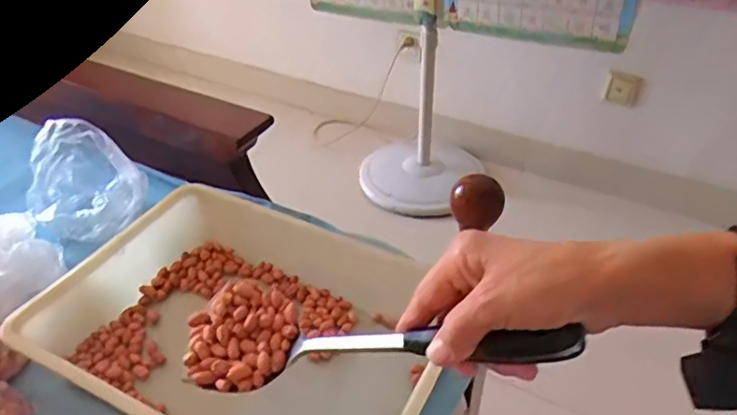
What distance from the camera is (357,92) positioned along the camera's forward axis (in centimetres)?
189.8

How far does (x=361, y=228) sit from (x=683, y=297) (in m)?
1.477

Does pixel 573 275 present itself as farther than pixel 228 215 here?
No

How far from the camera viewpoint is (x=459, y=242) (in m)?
0.350

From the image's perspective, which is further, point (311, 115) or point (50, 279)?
point (311, 115)

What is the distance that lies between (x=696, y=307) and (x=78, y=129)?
0.739 meters

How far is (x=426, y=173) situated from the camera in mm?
1695

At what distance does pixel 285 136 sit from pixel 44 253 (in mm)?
1443

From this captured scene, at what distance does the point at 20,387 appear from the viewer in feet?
1.881

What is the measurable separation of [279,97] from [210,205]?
1.389 m

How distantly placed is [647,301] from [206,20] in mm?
2040

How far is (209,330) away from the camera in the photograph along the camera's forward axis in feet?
1.541

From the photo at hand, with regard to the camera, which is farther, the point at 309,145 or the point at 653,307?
the point at 309,145

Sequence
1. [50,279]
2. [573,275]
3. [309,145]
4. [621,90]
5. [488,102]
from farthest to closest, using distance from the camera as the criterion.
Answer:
1. [309,145]
2. [488,102]
3. [621,90]
4. [50,279]
5. [573,275]

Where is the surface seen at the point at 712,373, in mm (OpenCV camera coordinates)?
(182, 88, 305)

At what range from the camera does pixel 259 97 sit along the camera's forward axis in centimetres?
204.3

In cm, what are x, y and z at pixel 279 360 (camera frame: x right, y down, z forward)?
(-7.0, 12.0, 45.0)

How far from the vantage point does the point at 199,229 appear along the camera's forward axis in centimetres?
70.7

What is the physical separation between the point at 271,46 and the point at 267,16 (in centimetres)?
10.1

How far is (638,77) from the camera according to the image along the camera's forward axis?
1540mm

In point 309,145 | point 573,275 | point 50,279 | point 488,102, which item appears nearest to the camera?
point 573,275

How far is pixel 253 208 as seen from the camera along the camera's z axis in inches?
26.25

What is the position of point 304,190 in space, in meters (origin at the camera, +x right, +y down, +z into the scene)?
(-0.231, -0.062, 2.076)
